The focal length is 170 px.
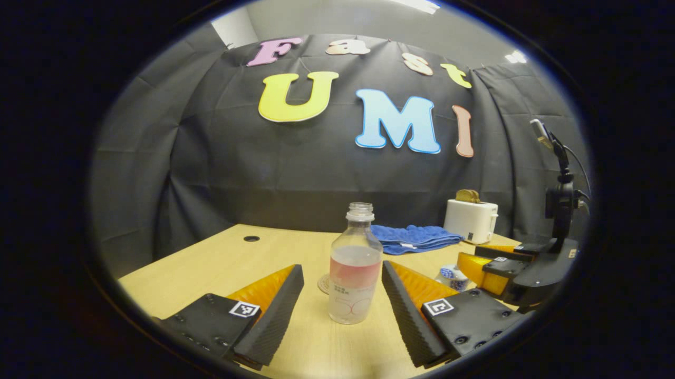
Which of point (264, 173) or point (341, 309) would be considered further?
point (264, 173)

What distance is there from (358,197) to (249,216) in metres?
0.46

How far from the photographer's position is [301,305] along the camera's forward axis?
0.23 metres

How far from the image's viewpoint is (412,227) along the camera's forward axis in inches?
23.92

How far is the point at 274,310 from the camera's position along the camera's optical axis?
0.228 feet

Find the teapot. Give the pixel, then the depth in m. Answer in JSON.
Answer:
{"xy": [451, 277], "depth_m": 0.182}

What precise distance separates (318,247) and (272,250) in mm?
145

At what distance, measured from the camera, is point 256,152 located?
595 mm

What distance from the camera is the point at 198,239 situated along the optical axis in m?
0.59

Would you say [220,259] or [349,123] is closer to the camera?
[220,259]

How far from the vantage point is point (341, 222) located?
0.63 m

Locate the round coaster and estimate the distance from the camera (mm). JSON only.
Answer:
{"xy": [322, 283], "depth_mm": 298}

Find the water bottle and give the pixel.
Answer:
(354, 268)

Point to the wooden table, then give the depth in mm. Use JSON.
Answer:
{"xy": [222, 260], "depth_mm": 331}

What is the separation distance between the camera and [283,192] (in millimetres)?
614

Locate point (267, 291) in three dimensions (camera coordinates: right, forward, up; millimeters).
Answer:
(-47, 89, -77)

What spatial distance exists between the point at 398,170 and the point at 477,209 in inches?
14.20

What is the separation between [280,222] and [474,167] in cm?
95.3

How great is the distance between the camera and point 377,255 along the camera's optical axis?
0.17 meters

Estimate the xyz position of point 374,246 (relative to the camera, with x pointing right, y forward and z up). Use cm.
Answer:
(4.0, 16.8, -6.5)

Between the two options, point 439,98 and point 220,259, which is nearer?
point 220,259
